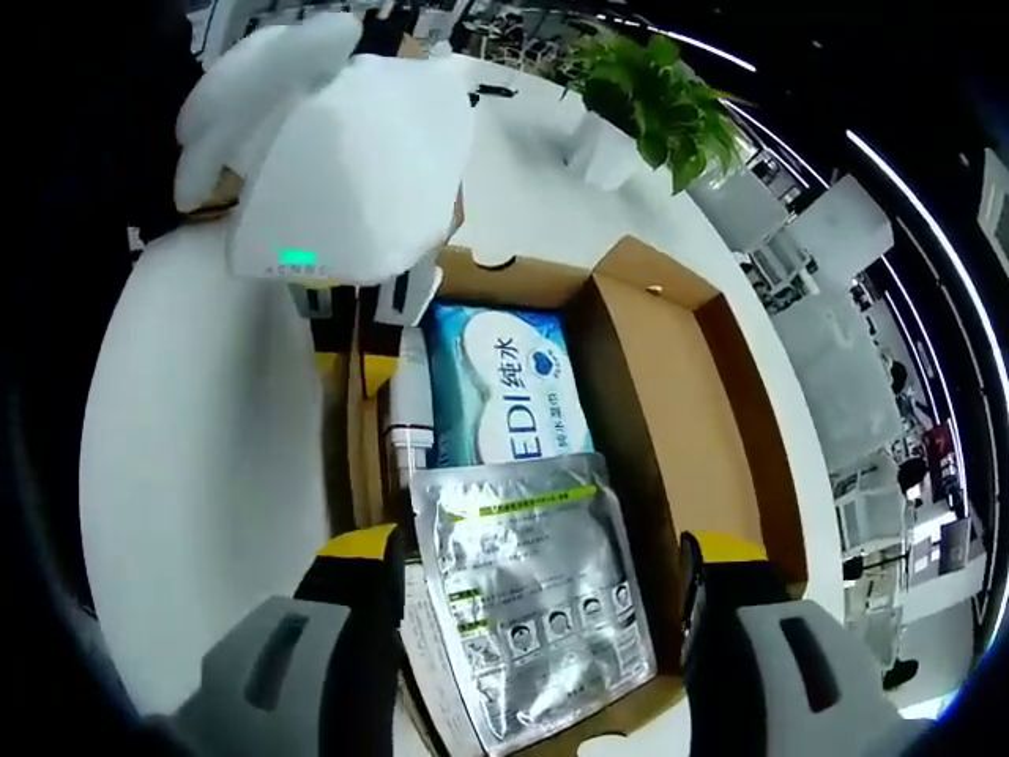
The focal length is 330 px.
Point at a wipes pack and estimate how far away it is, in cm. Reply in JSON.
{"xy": [513, 395], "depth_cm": 18.9}
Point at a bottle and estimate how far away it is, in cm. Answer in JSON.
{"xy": [410, 434], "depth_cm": 18.4}
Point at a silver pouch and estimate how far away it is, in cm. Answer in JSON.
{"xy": [536, 584], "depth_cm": 14.3}
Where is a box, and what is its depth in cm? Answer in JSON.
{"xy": [678, 395], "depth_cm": 22.2}
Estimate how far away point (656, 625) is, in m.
0.16
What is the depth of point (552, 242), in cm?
38.5
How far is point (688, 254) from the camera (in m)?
0.58
